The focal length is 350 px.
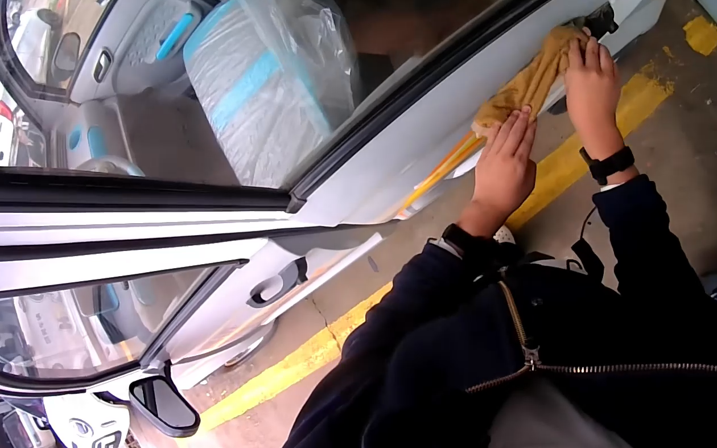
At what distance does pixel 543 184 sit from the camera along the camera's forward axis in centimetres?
118.3

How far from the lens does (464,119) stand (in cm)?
53.9

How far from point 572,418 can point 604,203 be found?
326 mm

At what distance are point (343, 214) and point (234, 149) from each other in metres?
0.582

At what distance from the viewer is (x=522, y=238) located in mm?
1251

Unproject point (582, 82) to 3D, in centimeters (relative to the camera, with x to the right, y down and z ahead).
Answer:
(27.4, -17.6, 34.4)

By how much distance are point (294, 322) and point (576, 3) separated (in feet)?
5.356

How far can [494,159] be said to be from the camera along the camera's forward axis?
43.6 centimetres

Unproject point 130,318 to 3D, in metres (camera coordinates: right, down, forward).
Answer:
(-0.643, 0.265, 0.801)

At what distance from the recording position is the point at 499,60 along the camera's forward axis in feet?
1.551

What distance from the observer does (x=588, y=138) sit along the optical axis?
359mm

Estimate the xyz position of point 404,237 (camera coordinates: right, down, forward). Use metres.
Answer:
(0.193, 0.055, 1.475)

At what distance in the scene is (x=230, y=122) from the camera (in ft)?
3.290

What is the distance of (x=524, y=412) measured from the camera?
0.175 metres

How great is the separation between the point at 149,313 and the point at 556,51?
1.108 m

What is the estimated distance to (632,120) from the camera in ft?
3.383

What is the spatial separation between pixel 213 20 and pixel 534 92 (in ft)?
3.726
